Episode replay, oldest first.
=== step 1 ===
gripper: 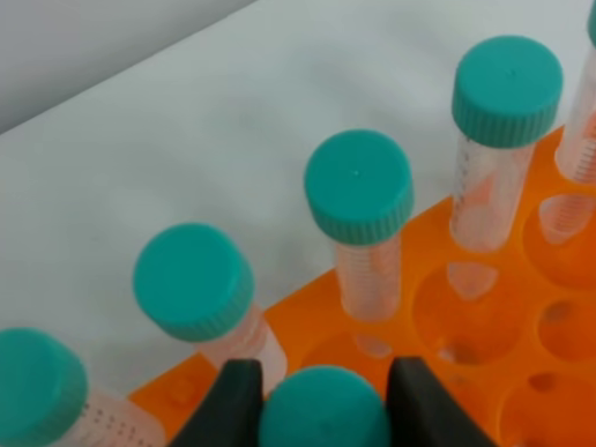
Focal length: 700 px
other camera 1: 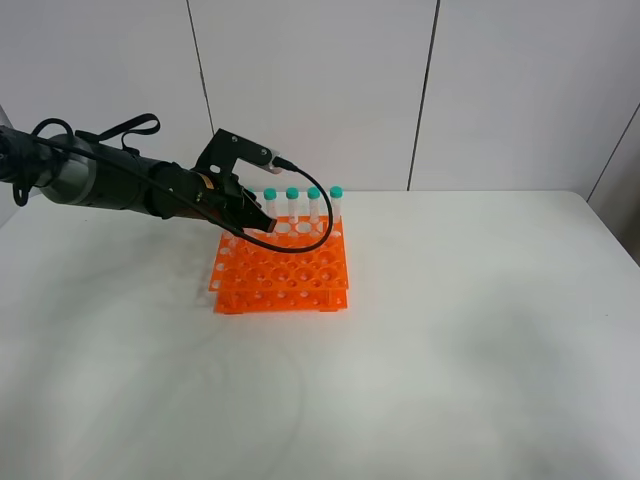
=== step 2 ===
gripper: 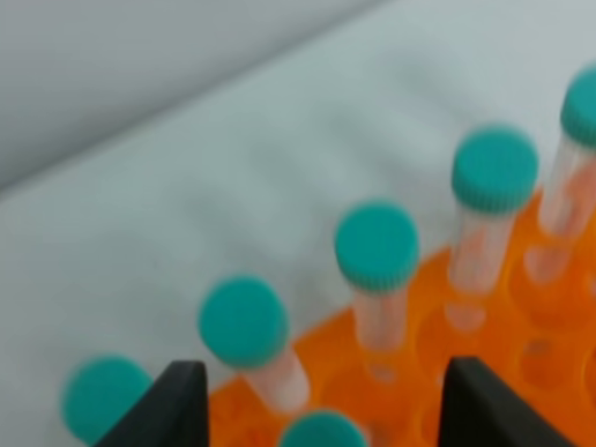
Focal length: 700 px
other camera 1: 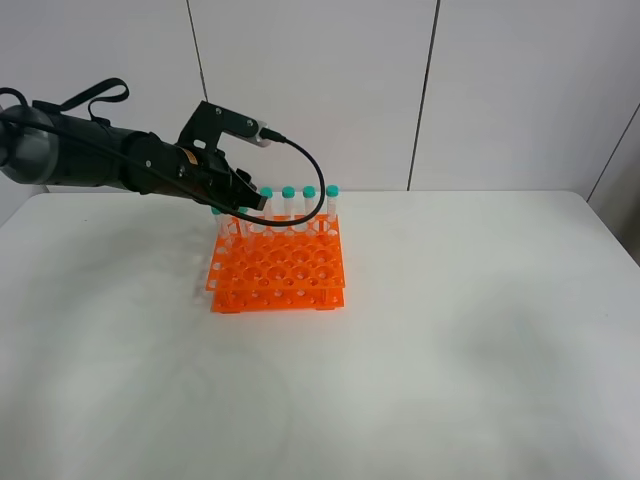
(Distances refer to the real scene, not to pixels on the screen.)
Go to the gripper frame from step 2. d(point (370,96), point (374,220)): 18.1 cm
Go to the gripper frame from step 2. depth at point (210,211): 31.6 cm
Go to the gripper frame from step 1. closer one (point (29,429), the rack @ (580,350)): Point (29,429)
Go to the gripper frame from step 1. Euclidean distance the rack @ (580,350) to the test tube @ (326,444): 9.7 cm
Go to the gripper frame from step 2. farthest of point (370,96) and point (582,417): Point (370,96)
